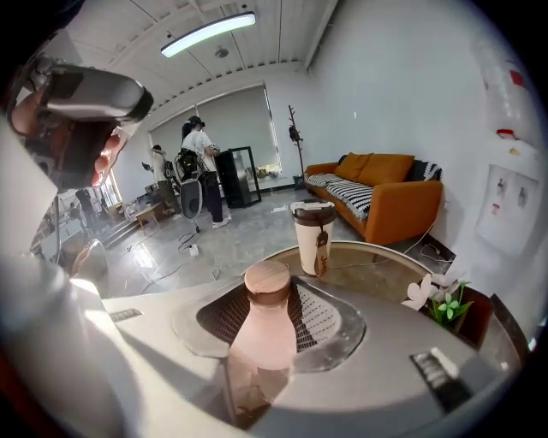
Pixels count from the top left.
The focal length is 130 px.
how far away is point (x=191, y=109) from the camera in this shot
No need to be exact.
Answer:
~8 feet
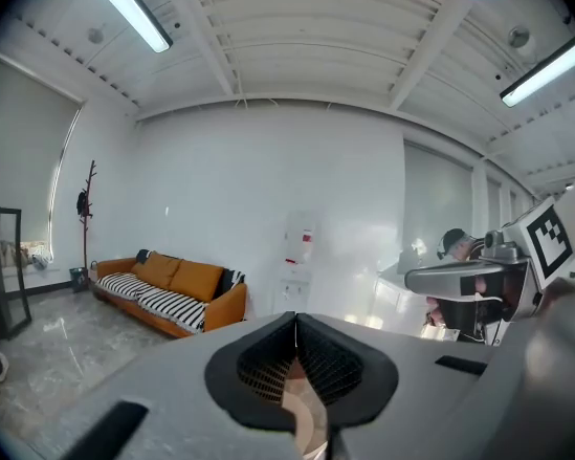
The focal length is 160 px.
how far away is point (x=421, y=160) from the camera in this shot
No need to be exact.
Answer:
~5 feet
